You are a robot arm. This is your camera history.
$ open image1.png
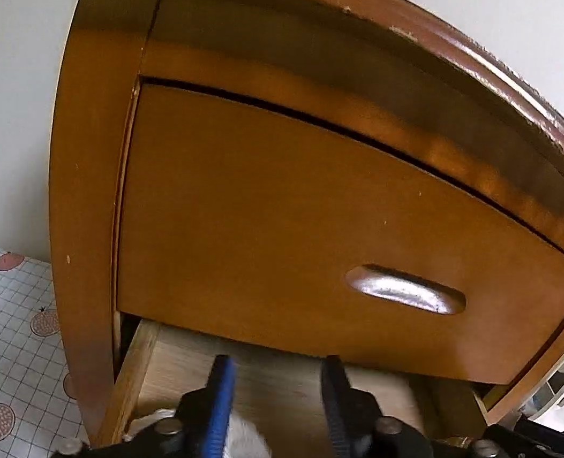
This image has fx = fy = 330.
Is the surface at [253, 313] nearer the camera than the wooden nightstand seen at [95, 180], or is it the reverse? wooden nightstand seen at [95, 180]
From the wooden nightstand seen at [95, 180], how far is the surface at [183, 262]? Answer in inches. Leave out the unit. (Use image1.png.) 2.9
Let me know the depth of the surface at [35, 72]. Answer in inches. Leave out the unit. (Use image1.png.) 17.4
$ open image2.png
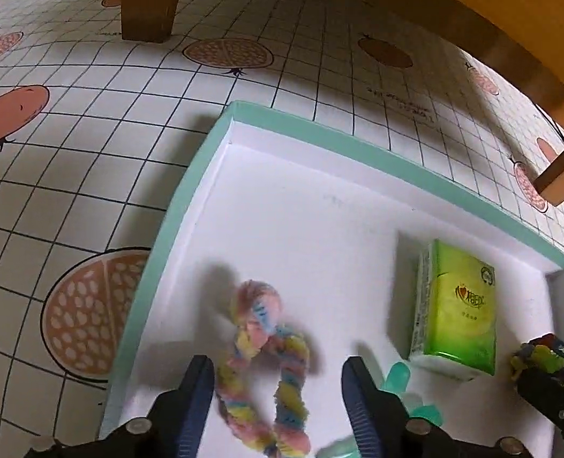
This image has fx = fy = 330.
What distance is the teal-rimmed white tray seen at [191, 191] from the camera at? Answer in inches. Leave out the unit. 5.7
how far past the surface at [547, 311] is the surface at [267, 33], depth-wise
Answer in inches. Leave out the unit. 3.2
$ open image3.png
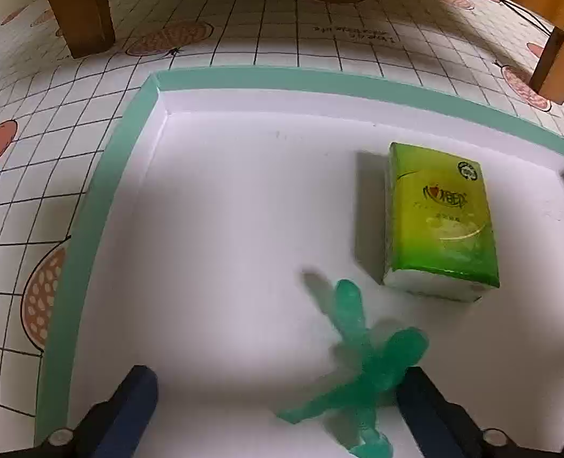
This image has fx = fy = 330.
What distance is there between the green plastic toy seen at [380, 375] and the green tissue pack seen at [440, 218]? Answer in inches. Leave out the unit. 2.7
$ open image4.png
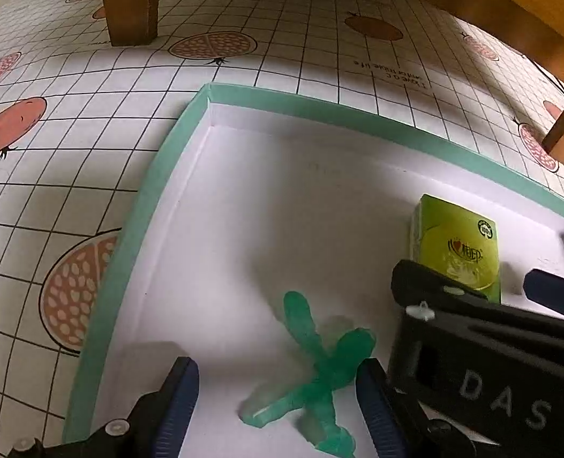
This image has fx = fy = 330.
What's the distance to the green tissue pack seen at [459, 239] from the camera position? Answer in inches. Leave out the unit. 5.7
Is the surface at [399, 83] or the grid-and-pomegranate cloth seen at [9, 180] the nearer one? grid-and-pomegranate cloth seen at [9, 180]
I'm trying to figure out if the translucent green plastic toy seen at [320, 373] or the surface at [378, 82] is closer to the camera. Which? translucent green plastic toy seen at [320, 373]
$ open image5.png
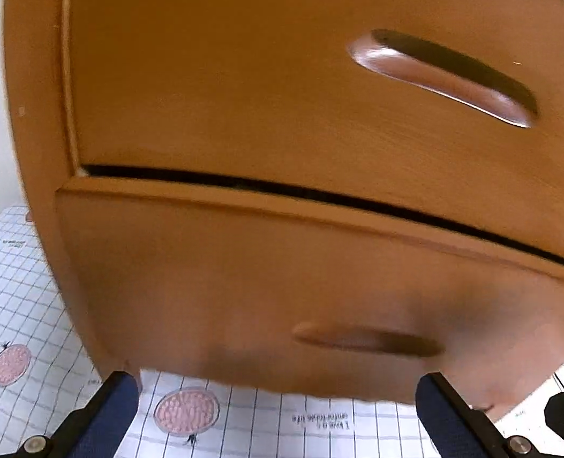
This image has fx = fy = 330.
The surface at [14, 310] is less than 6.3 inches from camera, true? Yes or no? no
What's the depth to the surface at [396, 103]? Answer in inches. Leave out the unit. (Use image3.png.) 6.7
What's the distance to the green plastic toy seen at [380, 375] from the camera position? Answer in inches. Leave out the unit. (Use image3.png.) 4.3
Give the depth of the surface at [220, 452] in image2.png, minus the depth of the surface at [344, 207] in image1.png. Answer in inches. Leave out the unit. -2.8
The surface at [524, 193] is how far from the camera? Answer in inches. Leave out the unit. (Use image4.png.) 7.3
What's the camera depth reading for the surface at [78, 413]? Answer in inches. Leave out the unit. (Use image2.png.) 4.1
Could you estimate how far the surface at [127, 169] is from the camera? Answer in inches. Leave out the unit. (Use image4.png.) 6.9
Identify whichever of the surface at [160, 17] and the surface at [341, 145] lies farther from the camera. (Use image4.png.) surface at [160, 17]
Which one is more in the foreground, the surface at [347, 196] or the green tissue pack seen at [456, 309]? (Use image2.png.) green tissue pack seen at [456, 309]
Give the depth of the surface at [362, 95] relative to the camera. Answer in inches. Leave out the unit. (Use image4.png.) 9.4
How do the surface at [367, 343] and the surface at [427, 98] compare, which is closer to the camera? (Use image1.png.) surface at [427, 98]
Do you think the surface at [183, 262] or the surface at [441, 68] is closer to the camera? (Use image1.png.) surface at [441, 68]
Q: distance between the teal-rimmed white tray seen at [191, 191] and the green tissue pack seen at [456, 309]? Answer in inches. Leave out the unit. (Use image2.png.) 5.5
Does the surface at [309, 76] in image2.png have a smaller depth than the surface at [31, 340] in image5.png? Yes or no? yes
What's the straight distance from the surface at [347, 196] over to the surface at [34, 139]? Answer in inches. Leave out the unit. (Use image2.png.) 8.0
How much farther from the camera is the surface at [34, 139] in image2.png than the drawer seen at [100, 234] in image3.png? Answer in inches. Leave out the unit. 1.4
